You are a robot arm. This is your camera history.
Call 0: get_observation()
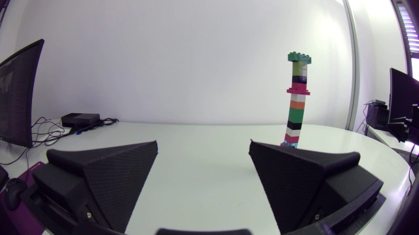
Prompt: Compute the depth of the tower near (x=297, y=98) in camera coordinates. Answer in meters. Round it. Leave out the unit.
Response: 0.32

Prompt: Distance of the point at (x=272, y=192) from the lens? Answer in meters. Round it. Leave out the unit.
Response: 0.07

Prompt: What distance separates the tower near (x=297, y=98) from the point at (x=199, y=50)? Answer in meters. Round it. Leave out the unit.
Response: 0.56

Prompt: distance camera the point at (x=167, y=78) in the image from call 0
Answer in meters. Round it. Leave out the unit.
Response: 0.75

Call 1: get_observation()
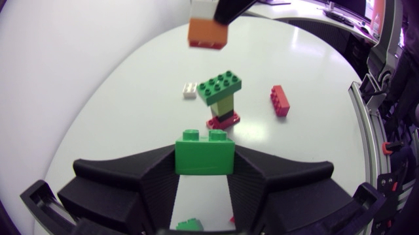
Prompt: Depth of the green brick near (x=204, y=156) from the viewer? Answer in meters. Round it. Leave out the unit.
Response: 0.08

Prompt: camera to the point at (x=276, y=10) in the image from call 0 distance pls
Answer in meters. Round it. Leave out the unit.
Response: 0.71

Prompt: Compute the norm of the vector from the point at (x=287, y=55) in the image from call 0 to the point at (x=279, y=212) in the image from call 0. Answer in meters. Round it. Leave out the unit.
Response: 0.93

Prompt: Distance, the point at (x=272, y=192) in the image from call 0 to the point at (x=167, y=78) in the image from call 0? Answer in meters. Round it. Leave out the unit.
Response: 0.75

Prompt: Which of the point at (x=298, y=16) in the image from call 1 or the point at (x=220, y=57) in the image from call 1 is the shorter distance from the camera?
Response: point at (x=220, y=57) in the image from call 1

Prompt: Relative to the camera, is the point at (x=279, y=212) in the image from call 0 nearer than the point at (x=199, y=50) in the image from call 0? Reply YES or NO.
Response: YES

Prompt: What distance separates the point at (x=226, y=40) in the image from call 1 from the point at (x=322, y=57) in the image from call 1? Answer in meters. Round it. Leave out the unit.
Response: 0.52

